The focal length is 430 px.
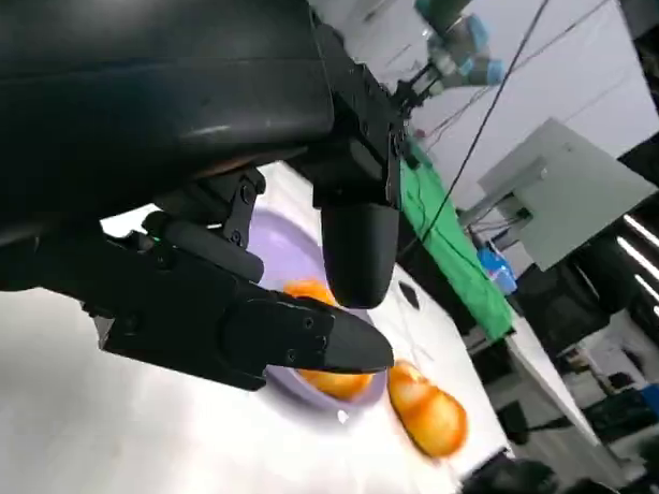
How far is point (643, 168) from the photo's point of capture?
3.532m

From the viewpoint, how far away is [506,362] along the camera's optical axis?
1.198 meters

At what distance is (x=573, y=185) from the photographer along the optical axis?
120.0 centimetres

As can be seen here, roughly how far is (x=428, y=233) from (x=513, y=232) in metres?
0.667

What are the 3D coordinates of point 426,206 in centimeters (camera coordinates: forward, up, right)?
(81.3, 7.8, 18.7)

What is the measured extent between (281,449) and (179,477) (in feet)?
0.257

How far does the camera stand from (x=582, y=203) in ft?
3.760

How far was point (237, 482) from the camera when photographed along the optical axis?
0.227 metres

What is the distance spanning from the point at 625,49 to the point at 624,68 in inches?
2.95

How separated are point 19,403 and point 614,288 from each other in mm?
1951

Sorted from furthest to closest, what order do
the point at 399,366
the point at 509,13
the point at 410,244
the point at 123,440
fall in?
1. the point at 509,13
2. the point at 410,244
3. the point at 399,366
4. the point at 123,440

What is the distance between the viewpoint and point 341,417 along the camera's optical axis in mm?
343

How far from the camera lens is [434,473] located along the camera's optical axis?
15.95 inches

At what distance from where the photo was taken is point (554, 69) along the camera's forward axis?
5.752ft

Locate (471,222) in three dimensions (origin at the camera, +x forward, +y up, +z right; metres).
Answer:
(1.370, 0.079, 0.464)

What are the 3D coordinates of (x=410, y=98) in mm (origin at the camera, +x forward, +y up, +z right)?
(1090, 387, 210)

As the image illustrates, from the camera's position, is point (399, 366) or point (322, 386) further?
point (399, 366)

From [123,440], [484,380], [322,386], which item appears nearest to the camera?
[123,440]

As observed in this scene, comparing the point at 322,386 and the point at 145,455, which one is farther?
the point at 322,386

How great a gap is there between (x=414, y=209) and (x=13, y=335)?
623 millimetres

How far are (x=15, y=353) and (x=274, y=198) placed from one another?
1.173 ft

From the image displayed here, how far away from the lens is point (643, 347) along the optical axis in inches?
183.86

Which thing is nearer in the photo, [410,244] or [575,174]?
[410,244]
